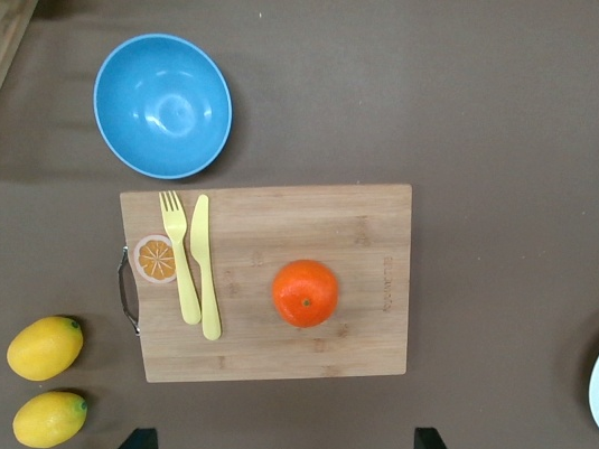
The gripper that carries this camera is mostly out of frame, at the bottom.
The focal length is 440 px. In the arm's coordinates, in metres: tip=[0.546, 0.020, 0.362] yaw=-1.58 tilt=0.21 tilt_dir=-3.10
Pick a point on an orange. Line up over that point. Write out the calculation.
Orange: pixel (305, 288)
Spot straight below the gripper: (301, 238)
Error right in the image ≈ 0.003 m
Error up in the image ≈ -0.043 m
Image right, in the arm's axes = (cos(yaw), sin(yaw)) = (cos(-1.58), sin(-1.58)) = (-0.009, -1.000)
Image up, in the arm's axes = (-sin(yaw), cos(yaw)) = (1.000, -0.009)
Move = error right × image right + error up × image up = 0.003 × (-0.009, -1.000) + (-0.043) × (1.000, -0.009) = (-0.043, -0.003) m
Target = tip + move = (0.546, 0.020) + (-0.043, -0.003) = (0.503, 0.017) m
Distance to move = √((-0.043)² + (-0.003)²) = 0.043 m
Already lined up (within 0.02 m)? 0.043 ≥ 0.02, so no
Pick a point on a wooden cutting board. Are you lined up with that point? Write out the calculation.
Wooden cutting board: pixel (352, 228)
Spot straight below the gripper: (301, 238)
Error right in the image ≈ 0.059 m
Error up in the image ≈ 0.010 m
Image right, in the arm's axes = (cos(yaw), sin(yaw)) = (cos(-1.58), sin(-1.58)) = (-0.009, -1.000)
Image up, in the arm's axes = (-sin(yaw), cos(yaw)) = (1.000, -0.009)
Move = error right × image right + error up × image up = 0.059 × (-0.009, -1.000) + 0.010 × (1.000, -0.009) = (0.009, -0.059) m
Target = tip + move = (0.546, 0.020) + (0.009, -0.059) = (0.555, -0.039) m
Distance to move = √(0.009² + (-0.059)²) = 0.060 m
Lined up (within 0.02 m)? 0.060 ≥ 0.02, so no
